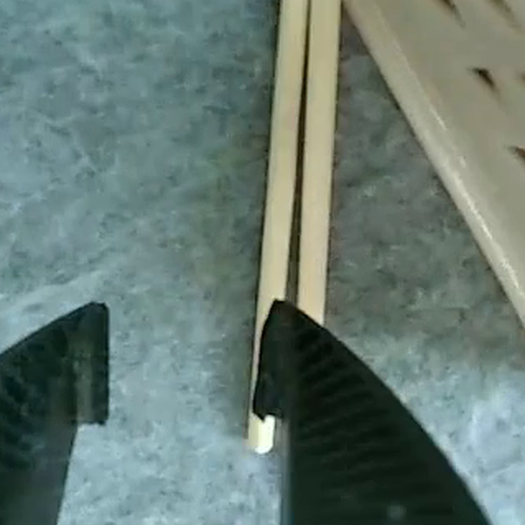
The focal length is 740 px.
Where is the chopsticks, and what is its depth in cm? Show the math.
Position in the image: (310, 35)
Opposite edges: (274, 89), (336, 93)
Span in the image = √((336 - 274)² + (93 - 89)²) = 62 px
True span ≈ 1.3 cm
Distance = focal length × true span / span in the image = 740 × 1.3 / 62 = 15.5 cm
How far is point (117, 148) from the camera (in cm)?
15.1
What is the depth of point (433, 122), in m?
0.155
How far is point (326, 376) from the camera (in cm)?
11.0
